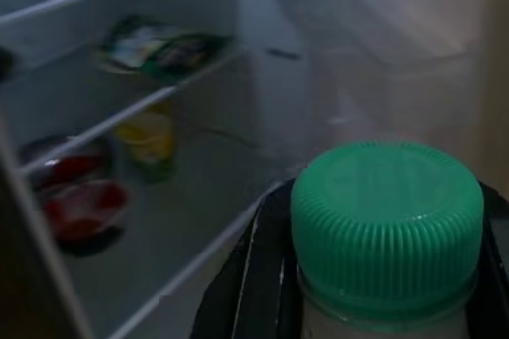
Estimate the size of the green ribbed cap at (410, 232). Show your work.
Physical size ≈ 2.6 cm
Endpoints: (293, 229), (480, 235)
Size in pixels = √((480 - 293)² + (235 - 229)²) = 187 px
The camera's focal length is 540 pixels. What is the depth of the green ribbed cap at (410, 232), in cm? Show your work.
Distance from the camera = focal length × physical size / size in pixels = 540 × 2.6 / 187 = 7.5 cm
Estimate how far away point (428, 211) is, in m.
0.07
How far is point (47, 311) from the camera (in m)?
0.58
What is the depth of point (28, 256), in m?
0.55
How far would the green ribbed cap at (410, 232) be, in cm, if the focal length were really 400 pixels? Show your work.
Distance from the camera = focal length × physical size / size in pixels = 400 × 2.6 / 187 = 5.6 cm
